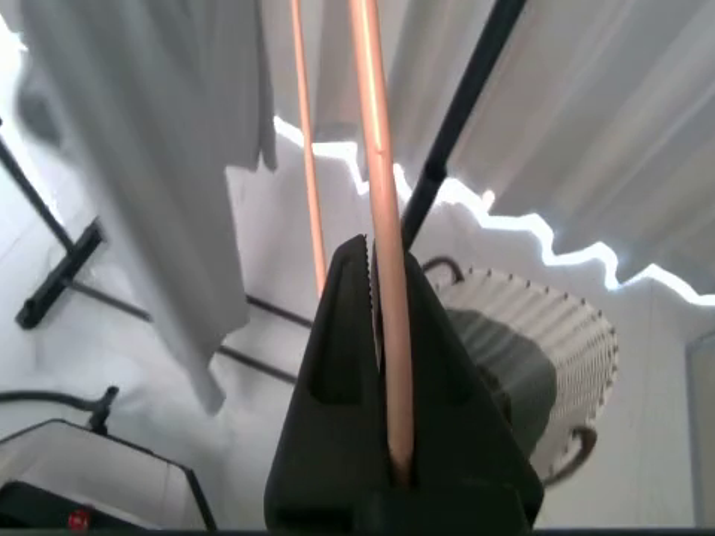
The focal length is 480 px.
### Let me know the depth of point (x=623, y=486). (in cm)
about 112.0 centimeters

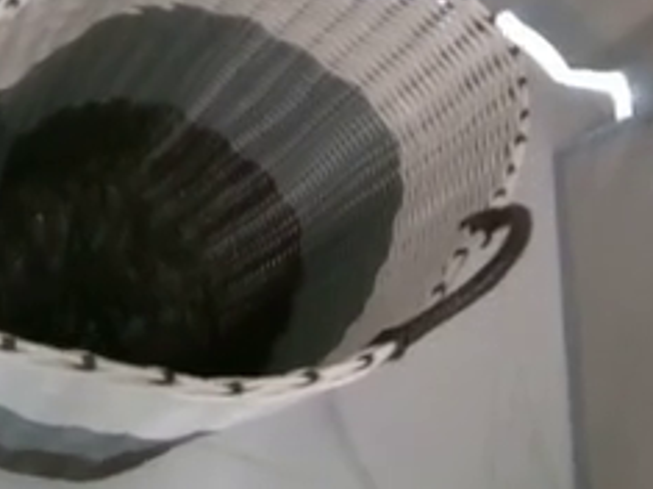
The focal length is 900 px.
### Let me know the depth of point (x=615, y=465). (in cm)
about 119.5 centimeters

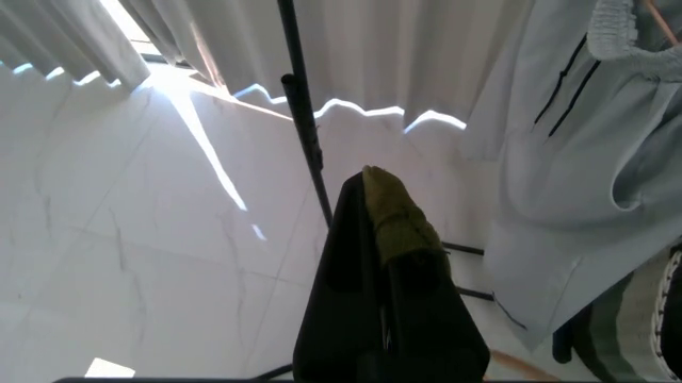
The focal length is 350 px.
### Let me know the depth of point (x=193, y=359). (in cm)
about 105.9 centimeters

